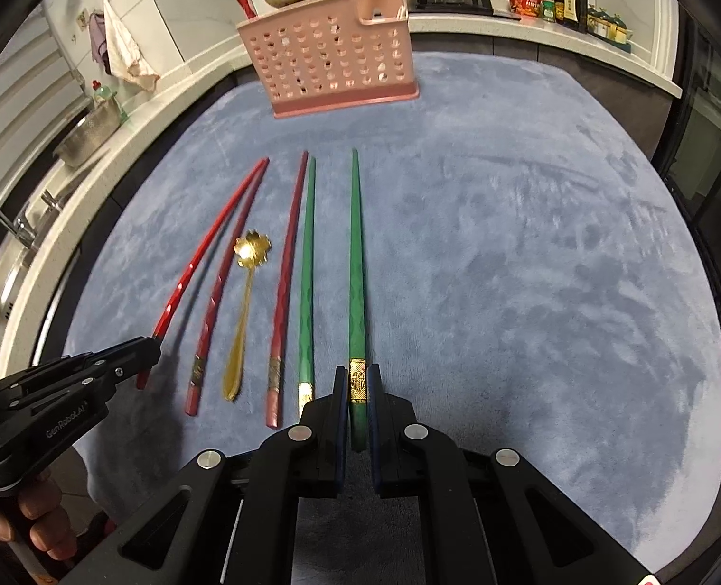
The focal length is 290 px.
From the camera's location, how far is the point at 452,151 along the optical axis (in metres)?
0.224

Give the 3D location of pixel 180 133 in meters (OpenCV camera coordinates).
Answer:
(-0.386, -0.347, 0.477)

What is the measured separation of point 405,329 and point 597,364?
0.116 m

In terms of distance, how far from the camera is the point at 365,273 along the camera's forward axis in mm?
181

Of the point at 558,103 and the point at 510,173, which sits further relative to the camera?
the point at 558,103

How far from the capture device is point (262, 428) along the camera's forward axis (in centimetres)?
14.5

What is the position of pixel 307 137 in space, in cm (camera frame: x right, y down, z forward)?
(-5.6, -16.6, 28.0)

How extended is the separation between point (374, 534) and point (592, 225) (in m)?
0.241

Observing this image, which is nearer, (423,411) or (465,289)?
(423,411)

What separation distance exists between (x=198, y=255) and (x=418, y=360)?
0.591 feet

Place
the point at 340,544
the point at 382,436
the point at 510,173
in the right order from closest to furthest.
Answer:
the point at 382,436, the point at 340,544, the point at 510,173

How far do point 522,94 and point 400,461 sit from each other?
41.1 centimetres

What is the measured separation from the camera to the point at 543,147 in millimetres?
212

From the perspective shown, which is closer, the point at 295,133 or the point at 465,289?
the point at 465,289

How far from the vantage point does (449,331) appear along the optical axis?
0.152 meters

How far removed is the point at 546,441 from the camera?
0.364ft

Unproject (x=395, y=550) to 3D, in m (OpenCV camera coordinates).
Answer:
(0.017, 0.123, 0.100)

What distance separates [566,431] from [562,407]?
0.51 inches

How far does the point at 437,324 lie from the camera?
155 millimetres

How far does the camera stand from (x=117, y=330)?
20.8 cm

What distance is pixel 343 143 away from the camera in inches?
10.17

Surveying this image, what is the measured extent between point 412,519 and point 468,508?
90mm

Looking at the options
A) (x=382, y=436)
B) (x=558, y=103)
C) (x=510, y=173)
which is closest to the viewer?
(x=382, y=436)
